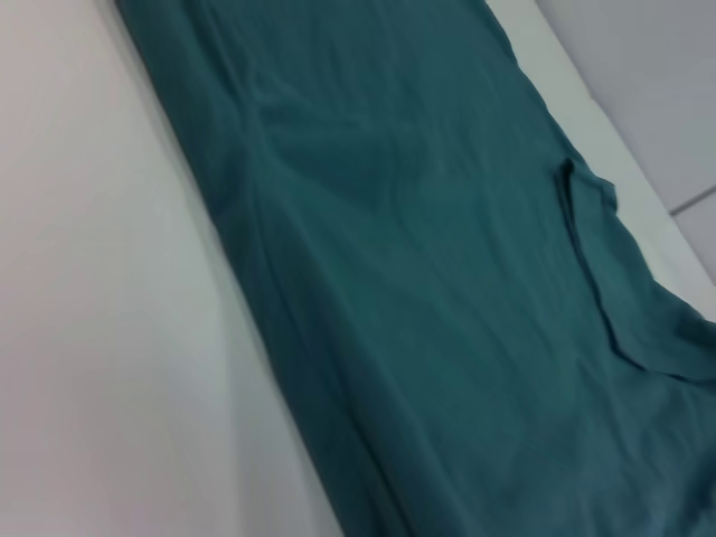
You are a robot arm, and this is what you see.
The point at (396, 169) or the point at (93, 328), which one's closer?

the point at (93, 328)

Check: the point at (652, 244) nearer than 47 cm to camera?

no

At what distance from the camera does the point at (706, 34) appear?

~83.3 cm

